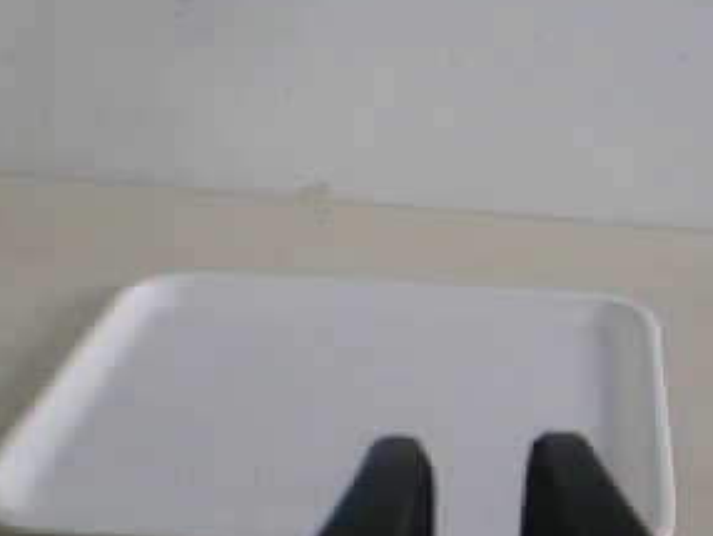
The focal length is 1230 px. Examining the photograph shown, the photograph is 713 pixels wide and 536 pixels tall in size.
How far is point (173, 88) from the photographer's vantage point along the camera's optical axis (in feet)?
2.362

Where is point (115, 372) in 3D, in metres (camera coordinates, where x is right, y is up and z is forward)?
(-0.105, -0.046, 0.565)

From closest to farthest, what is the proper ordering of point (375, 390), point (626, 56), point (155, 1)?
point (375, 390), point (626, 56), point (155, 1)

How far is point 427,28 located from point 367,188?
0.349ft

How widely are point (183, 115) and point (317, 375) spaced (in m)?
0.234

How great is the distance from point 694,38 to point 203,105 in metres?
0.283

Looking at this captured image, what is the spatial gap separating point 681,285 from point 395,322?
15.2 centimetres

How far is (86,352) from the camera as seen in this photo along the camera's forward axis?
0.565m

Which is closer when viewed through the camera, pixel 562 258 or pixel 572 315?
pixel 572 315

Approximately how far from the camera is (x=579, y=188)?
0.686 meters

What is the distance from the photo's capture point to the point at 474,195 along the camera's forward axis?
2.313 ft

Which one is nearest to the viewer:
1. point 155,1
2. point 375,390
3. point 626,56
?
point 375,390

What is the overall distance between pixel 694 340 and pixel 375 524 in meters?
0.502

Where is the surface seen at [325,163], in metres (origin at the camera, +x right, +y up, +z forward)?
(-0.018, 0.061, 0.720)

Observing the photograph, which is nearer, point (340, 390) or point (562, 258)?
point (340, 390)

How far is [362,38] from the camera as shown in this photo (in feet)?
2.220

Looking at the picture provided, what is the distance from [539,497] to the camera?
10.5 cm

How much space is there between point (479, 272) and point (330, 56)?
0.152m

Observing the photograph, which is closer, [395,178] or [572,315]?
[572,315]

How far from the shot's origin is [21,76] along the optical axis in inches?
29.15

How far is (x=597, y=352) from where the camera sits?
0.563 metres

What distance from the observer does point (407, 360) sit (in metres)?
0.563

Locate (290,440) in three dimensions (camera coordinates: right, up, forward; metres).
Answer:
(-0.026, -0.070, 0.513)
